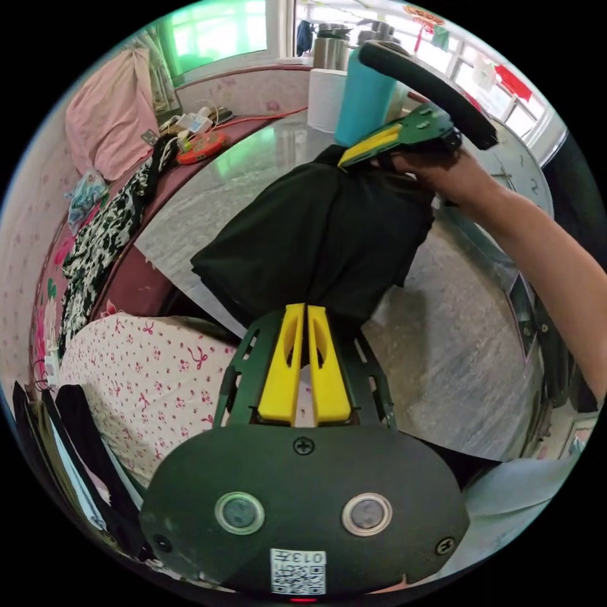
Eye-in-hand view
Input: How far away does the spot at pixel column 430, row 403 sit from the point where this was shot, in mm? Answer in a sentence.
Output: Measured from the camera, the spot at pixel column 430, row 403 is 166 mm away.
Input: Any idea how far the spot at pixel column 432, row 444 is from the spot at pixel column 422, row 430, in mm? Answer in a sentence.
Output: The spot at pixel column 422, row 430 lies at a distance from the spot at pixel column 432, row 444 of about 41 mm.
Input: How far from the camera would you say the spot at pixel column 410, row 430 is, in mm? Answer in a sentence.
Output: From the lens, the spot at pixel column 410, row 430 is about 158 mm away.
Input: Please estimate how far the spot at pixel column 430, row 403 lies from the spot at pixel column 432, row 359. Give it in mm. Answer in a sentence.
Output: The vector from the spot at pixel column 430, row 403 to the spot at pixel column 432, row 359 has a length of 58 mm.
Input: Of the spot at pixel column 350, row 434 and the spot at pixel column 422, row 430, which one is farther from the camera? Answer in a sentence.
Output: Seen from the camera, of the spot at pixel column 422, row 430 and the spot at pixel column 350, row 434 the further one is the spot at pixel column 422, row 430.
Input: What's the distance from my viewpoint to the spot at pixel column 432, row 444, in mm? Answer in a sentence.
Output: The z-distance from the camera to the spot at pixel column 432, row 444 is 158 mm.
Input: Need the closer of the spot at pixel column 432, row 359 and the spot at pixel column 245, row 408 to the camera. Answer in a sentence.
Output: Between the spot at pixel column 432, row 359 and the spot at pixel column 245, row 408, the one that comes first in depth is the spot at pixel column 245, row 408.
